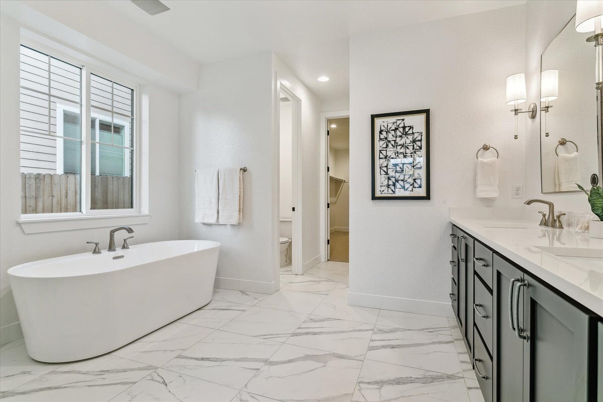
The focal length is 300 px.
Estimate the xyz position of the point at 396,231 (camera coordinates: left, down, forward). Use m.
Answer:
(-0.88, 0.28, 2.82)

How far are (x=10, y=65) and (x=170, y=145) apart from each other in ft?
5.18

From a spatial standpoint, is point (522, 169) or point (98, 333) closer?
point (98, 333)

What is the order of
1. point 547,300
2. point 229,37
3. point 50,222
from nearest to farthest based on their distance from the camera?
point 547,300
point 50,222
point 229,37

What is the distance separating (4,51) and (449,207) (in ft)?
12.0

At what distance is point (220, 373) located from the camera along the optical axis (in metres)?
1.83

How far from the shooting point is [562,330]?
0.71 meters

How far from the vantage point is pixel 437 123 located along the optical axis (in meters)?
2.69

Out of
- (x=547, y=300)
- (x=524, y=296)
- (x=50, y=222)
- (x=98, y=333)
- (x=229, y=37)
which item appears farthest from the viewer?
(x=229, y=37)

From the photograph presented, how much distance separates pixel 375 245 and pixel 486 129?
1372 millimetres

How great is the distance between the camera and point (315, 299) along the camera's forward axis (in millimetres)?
3139

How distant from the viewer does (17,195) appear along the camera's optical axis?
2.29 metres

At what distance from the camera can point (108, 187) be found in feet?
10.3

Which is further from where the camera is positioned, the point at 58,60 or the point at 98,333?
the point at 58,60

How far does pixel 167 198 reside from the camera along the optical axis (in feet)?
12.0

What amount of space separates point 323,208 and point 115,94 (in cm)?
311

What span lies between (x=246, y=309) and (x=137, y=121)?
2409 mm

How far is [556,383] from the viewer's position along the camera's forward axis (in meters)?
0.74

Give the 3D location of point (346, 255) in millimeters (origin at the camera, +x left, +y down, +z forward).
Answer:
(-815, 979, 5508)

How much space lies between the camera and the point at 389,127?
2816mm

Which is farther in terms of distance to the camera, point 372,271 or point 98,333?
point 372,271

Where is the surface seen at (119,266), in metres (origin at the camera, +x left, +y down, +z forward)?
(1.63, 0.58, 2.73)

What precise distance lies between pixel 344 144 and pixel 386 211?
582cm
